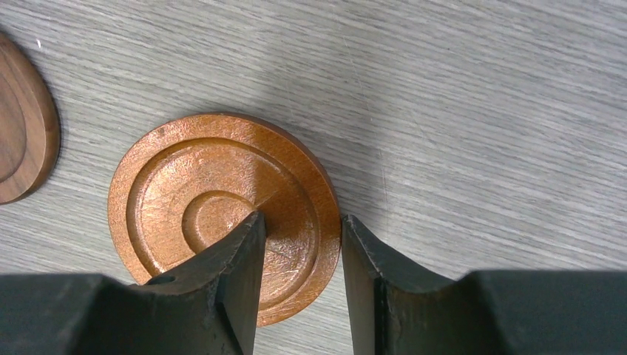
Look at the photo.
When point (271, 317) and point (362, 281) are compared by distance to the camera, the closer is point (362, 281).
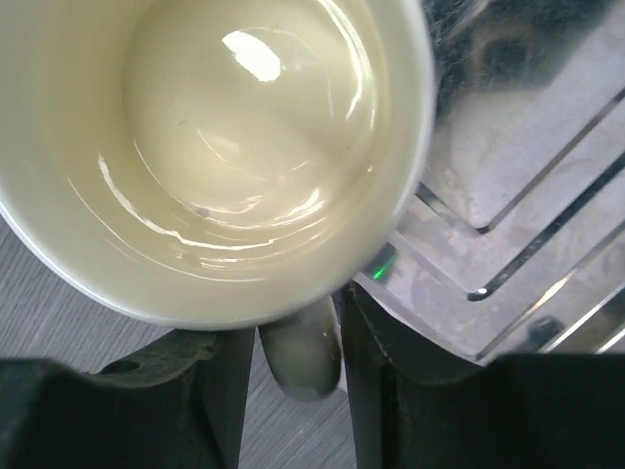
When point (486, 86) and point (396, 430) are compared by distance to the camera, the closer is point (396, 430).
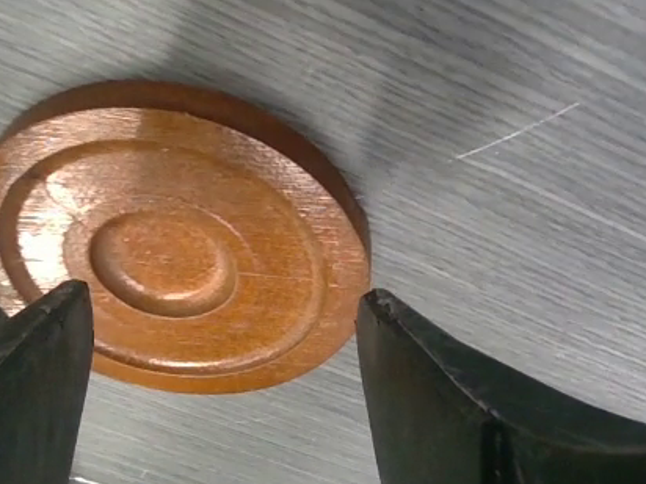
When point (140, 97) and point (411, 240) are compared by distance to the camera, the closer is point (140, 97).
